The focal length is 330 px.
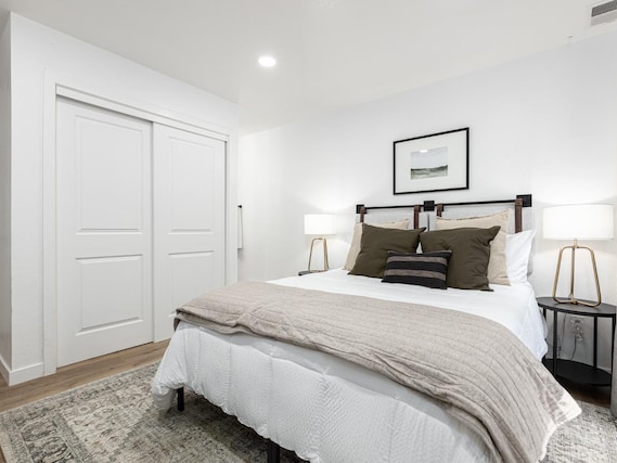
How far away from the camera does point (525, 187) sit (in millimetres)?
2601

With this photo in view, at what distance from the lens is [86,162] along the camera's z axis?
2.56 m

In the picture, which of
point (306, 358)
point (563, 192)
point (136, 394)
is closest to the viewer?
point (306, 358)

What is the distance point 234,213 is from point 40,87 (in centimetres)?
185

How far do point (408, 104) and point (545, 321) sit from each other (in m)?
2.20

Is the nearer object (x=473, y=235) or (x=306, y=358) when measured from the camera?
(x=306, y=358)

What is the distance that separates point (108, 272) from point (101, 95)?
1.39 m

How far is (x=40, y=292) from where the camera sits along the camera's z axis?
2.28 meters

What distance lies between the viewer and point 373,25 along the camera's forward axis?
2219 millimetres

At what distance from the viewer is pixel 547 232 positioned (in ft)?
7.37

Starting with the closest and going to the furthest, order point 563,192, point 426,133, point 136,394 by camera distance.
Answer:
point 136,394 → point 563,192 → point 426,133

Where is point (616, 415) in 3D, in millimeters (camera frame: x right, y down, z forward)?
(1673, 1002, 1794)

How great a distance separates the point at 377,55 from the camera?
102 inches

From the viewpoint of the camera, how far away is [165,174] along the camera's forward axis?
3032mm

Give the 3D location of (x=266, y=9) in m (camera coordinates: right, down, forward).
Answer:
(-0.27, -1.40, 2.09)

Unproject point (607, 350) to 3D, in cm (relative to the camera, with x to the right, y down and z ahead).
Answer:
(206, 82, 227)

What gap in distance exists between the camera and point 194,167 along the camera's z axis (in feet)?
10.7

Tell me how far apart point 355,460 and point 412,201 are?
2.51 meters

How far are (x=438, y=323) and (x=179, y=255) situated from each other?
2.58 meters

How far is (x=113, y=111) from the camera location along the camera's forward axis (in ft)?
8.87

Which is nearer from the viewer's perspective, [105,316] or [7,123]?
[7,123]

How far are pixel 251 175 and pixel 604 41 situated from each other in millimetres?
3791
